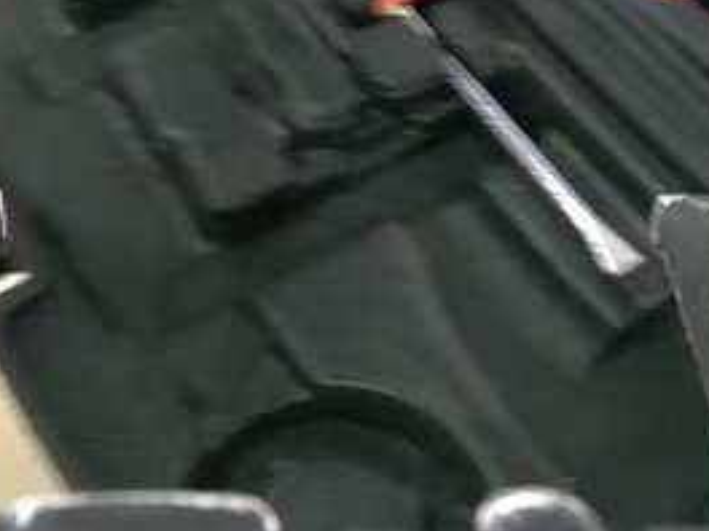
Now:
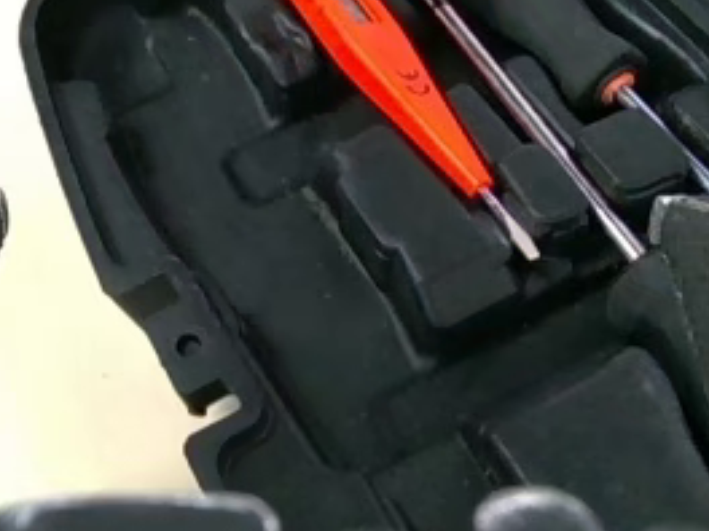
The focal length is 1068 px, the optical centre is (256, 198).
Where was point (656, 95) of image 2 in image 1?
[423, 6]
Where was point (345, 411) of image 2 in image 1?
[131, 289]
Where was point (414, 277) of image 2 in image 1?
[199, 168]
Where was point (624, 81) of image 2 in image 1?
out of view
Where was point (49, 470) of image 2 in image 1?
out of view
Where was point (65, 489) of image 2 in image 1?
out of view
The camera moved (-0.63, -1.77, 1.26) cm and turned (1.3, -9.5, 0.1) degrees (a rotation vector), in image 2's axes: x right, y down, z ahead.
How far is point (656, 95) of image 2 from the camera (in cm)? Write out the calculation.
Same point in image 1: (423, 6)
Lens distortion: small
Corrected for the turn = (423, 6) rotated by (-1.3, 9.5, -0.1) degrees = (610, 23)
Parallax in y = 23 - 95 = -72 px
Pixels from centre = 23 - 198 = -175 px
Depth = (focal length * move down - pixels from centre * move ahead) / parallax = (1068 * (-1.77) - (-175) * 1.26) / (-72) = (-1890.36 - (-220.5)) / (-72) = -1669.86 / (-72) = 23.2 cm
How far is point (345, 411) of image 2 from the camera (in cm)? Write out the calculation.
Same point in image 1: (131, 289)
Lens distortion: small
Corrected for the turn = (131, 289) rotated by (-1.3, 9.5, -0.1) degrees = (309, 313)
Parallax in y = 313 - 411 = -98 px
Pixels from centre = 313 - 198 = 115 px
Depth = (focal length * move down - pixels from centre * move ahead) / parallax = (1068 * (-1.77) - 115 * 1.26) / (-98) = (-1890.36 - 144.9) / (-98) = -2035.26 / (-98) = 20.8 cm
